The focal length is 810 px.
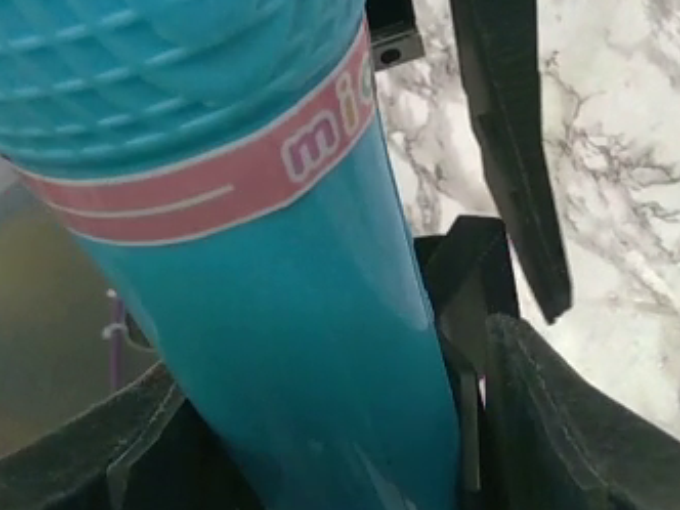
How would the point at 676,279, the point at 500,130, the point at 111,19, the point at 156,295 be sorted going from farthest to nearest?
the point at 676,279
the point at 500,130
the point at 156,295
the point at 111,19

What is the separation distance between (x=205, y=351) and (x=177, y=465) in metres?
0.01

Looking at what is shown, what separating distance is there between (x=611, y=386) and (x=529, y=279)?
0.949 feet

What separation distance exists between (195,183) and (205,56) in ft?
0.04

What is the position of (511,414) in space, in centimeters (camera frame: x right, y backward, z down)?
(2.5, -11.8, 2.4)

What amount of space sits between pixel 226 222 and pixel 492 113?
100 mm

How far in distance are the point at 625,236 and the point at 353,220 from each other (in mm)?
424

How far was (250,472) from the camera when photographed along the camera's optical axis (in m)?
0.11

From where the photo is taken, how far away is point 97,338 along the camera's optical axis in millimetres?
663

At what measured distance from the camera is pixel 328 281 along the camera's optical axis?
0.09 metres

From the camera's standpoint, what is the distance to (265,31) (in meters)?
0.07

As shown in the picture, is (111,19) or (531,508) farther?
(531,508)

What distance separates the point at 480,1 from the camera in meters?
0.16

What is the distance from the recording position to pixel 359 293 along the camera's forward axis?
0.308ft

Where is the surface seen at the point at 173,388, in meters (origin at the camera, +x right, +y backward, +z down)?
(-0.022, -0.108, 0.017)

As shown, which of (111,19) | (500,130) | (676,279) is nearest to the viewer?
(111,19)

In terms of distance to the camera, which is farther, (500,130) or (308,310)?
(500,130)

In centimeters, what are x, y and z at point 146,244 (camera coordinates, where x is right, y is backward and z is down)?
(-2.0, -8.4, -0.1)

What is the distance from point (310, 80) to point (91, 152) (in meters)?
0.02

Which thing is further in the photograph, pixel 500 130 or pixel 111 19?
pixel 500 130

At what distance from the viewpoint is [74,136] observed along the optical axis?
0.07 metres

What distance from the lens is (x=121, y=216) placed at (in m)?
0.08

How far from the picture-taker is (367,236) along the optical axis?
0.302 ft
